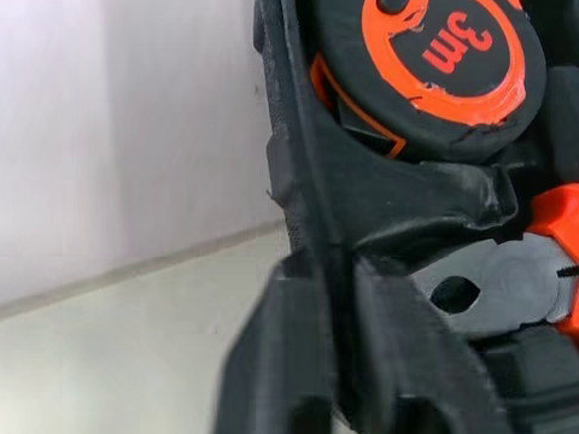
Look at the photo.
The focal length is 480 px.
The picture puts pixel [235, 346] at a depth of 7 cm.
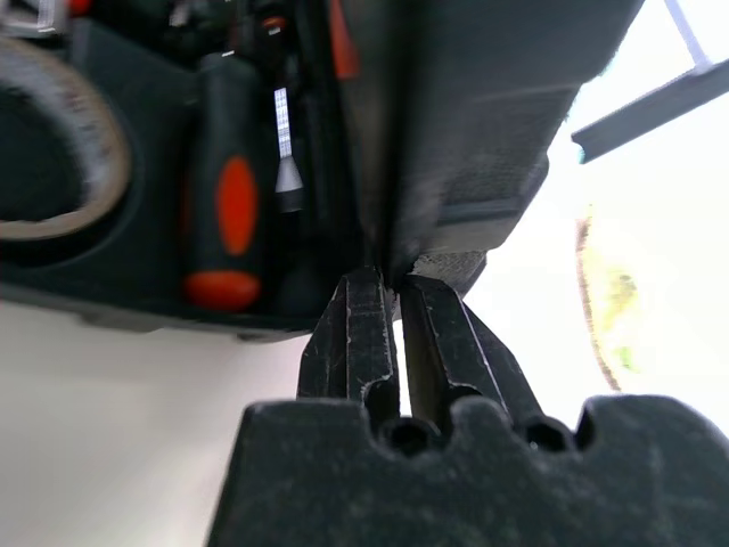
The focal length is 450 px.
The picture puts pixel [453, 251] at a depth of 9 cm.
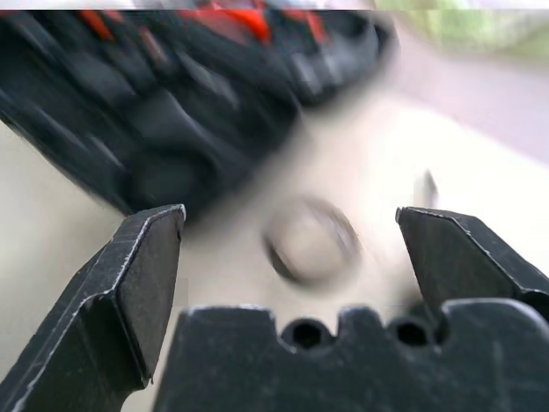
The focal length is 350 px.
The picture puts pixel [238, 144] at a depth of 23 cm.
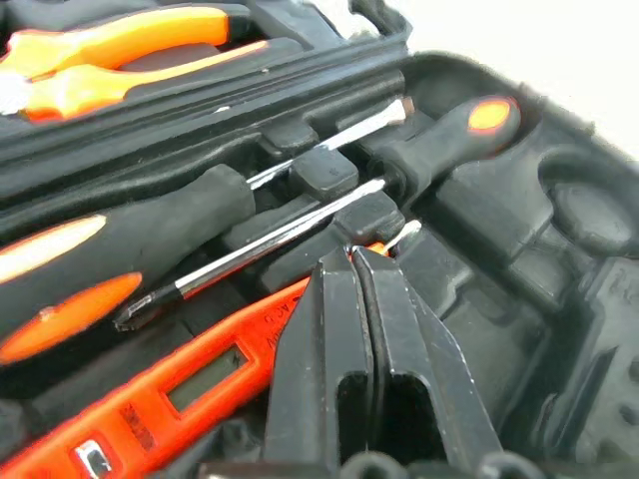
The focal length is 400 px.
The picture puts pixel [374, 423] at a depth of 6 cm.
